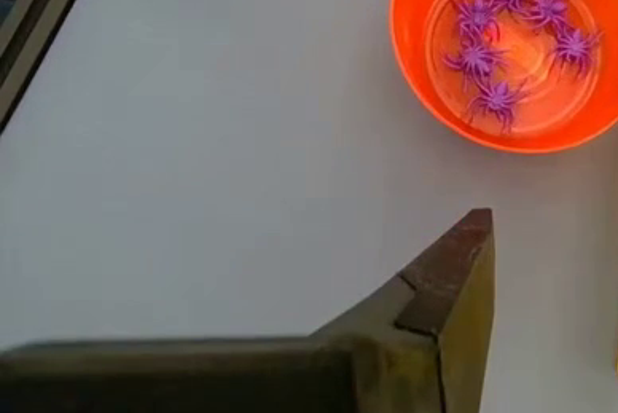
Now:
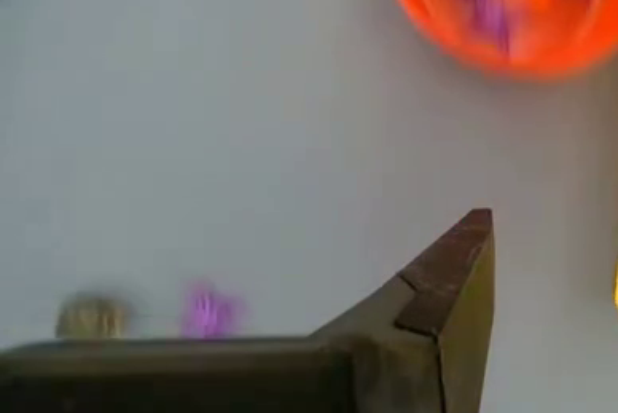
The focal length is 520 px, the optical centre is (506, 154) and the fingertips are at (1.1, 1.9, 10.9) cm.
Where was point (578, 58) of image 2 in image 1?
[579, 136]
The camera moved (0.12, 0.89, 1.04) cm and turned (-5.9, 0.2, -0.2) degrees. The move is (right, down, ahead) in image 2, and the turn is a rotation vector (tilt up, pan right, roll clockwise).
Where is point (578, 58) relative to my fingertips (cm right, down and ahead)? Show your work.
In image 1: (579, 136)
Lens distortion: small
Corrected for the turn = (579, 136) rotated by (5.9, -0.2, 0.2) degrees = (578, 82)
Disparity in y = 82 - 58 = 24 px
Pixels from centre = 82 - 154 = -72 px
Depth = (focal length * move down - pixels from centre * move ahead) / disparity = (520 * 0.89 - (-72) * 1.04) / 24 = (462.8 - (-74.88)) / 24 = 537.68 / 24 = 22.4 cm
Right of the camera = (x - centre x) * depth / focal length = (578 - 506) * 22.4 / 520 = 3.1 cm
Down from the camera = (y - centre y) * depth / focal length = (58 - 154) * 22.4 / 520 = -4.1 cm
Offset = (right, down, depth) - fingertips = (3.1, -4.1, 22.4) - (1.1, 1.9, 10.9) = (2.0, -6.0, 11.5) cm
Between the fingers? no
